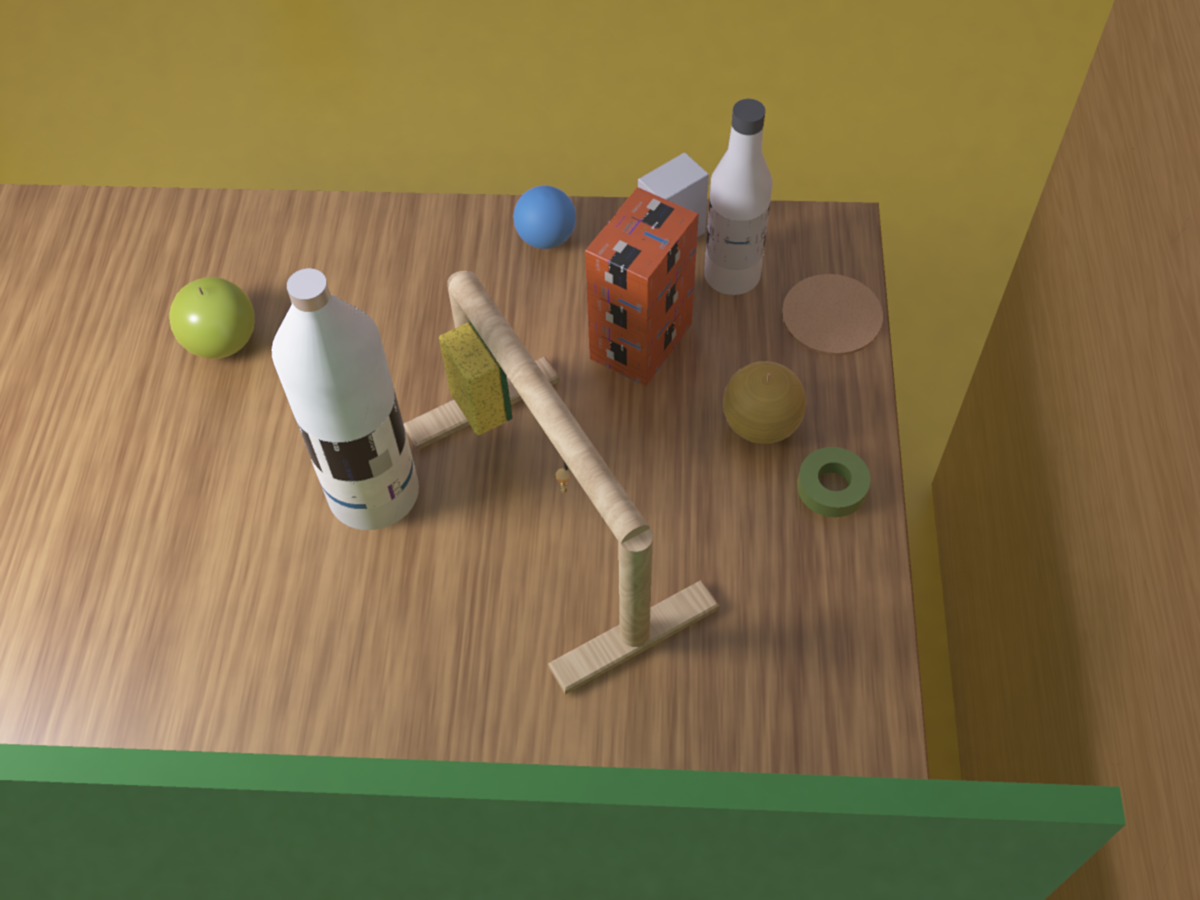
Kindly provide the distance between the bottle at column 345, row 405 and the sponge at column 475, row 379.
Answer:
0.13 m
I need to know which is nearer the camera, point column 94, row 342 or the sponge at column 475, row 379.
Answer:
The sponge at column 475, row 379
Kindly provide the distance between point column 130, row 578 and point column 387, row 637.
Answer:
0.25 m
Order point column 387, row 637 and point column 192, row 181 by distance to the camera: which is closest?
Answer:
Point column 387, row 637
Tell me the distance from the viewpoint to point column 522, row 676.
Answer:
1.17 m
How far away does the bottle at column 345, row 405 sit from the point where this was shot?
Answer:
1.08 m
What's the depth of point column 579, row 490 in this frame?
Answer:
1.27 m
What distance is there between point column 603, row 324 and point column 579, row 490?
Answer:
0.16 m
